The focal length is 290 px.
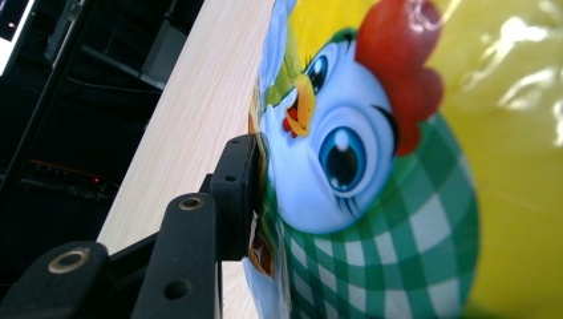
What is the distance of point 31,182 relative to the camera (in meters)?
1.49

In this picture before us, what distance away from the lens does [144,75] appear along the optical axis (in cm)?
151.8

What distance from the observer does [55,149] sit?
1.60 metres

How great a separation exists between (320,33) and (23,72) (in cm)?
186.9

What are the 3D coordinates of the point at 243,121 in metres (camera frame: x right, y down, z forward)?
(-0.037, -0.038, 0.295)

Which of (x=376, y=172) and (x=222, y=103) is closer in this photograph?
(x=376, y=172)

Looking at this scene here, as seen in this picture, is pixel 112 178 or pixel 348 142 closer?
pixel 348 142

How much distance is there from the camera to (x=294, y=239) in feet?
0.25

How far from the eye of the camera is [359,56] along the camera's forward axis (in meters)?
0.06

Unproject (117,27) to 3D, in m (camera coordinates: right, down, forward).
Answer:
(-0.939, -0.763, 1.649)

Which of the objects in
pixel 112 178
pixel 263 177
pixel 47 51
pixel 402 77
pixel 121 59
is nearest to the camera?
pixel 402 77

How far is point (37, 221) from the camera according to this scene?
1.39m

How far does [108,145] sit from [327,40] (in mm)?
1951

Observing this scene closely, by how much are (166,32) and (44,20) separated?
1.817 ft

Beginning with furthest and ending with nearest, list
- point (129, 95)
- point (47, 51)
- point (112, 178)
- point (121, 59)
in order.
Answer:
point (112, 178)
point (129, 95)
point (121, 59)
point (47, 51)

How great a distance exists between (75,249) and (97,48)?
5.646 feet

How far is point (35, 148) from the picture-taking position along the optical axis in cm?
104.0

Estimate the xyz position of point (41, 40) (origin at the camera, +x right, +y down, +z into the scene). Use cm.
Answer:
(-116.3, -57.9, 139.4)

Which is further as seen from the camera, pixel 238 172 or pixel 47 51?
pixel 47 51

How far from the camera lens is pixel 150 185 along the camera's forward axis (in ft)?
1.33

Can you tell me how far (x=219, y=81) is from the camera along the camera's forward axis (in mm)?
359

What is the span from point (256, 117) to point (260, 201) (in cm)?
3.0

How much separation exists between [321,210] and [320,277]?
0.65 inches
